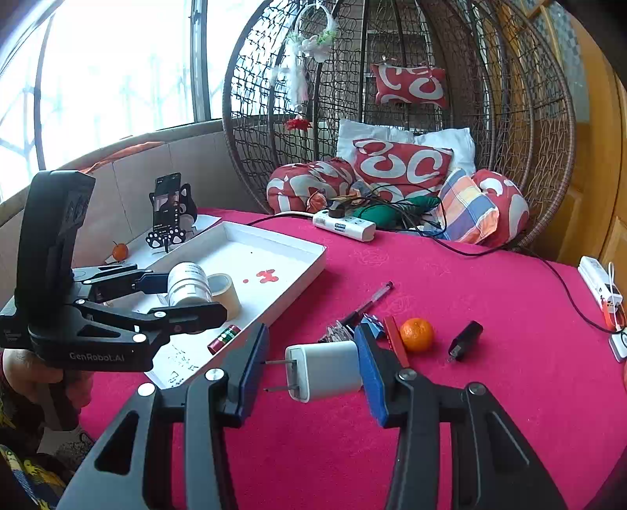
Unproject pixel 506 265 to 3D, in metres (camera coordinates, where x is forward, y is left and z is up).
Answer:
(0.348, -0.370, 0.000)

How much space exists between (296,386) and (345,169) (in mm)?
807

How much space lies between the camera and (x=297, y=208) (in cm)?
58.1

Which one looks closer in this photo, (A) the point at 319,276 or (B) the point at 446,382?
(B) the point at 446,382

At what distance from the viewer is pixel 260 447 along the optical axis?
0.550ft

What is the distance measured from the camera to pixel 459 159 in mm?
695

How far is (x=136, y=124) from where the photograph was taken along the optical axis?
0.589 metres

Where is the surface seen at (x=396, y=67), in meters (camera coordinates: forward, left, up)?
(0.689, -0.345, 0.804)

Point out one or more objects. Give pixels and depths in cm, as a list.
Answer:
- white two-prong wall charger (323, 371): 9.8 cm

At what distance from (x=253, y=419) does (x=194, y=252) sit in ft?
1.130

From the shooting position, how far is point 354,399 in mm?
205

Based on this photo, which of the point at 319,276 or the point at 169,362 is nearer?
the point at 169,362

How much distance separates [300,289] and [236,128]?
0.553 m

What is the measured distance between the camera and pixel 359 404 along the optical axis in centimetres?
20.0

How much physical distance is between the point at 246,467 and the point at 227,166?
889 millimetres

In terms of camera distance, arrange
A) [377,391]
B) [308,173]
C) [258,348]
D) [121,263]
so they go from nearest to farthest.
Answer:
[377,391] < [258,348] < [121,263] < [308,173]

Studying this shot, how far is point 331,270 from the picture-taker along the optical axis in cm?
38.9

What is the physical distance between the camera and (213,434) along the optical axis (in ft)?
0.161
